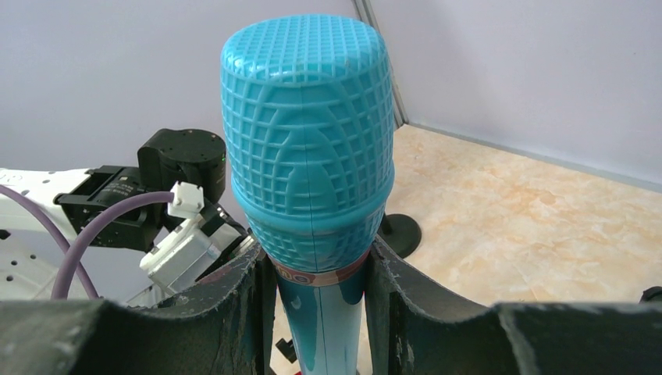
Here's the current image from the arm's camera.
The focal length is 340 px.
<question>Distance between point (485,16) and point (242,48) please
Give it in centimetres.</question>
<answer>65.3</answer>
<question>how far away is point (33,41) from the camera in this shot
Give it in centimetres.</question>
<answer>57.3</answer>
<question>Which has more distance from the camera: point (560,208) or point (481,87)?</question>
<answer>point (481,87)</answer>
<question>Tell me how far it is between point (481,87) and point (560,208). Give it in centimetres.</question>
<answer>29.3</answer>
<question>Is it point (242,48) or point (586,86) that's closer to the camera?</question>
<answer>point (242,48)</answer>
<question>How far are point (33,41) and point (586,86) from each other in centimetres?</question>
<answer>91.2</answer>
<question>Which one's nearer, point (280,142) or point (485,16)?</question>
<answer>point (280,142)</answer>
